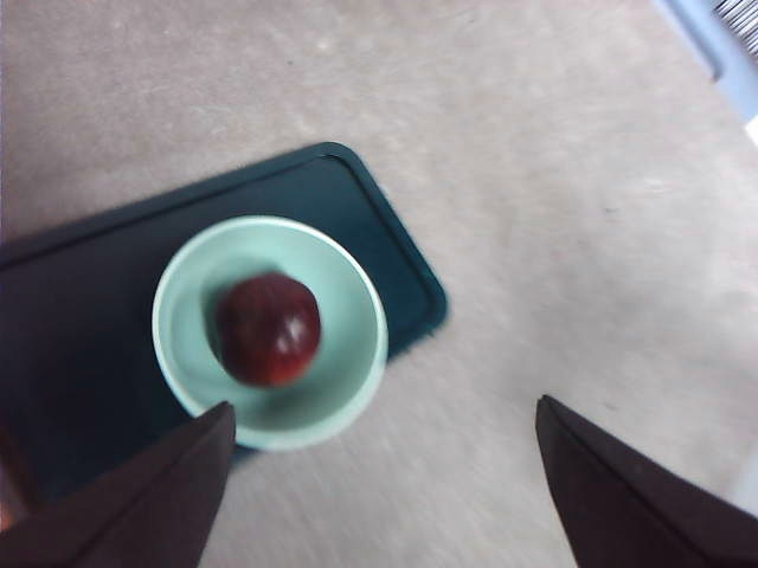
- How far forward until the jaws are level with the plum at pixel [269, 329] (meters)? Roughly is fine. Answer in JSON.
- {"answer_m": 0.15}
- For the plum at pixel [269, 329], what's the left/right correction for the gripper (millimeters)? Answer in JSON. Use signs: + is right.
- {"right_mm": -64}
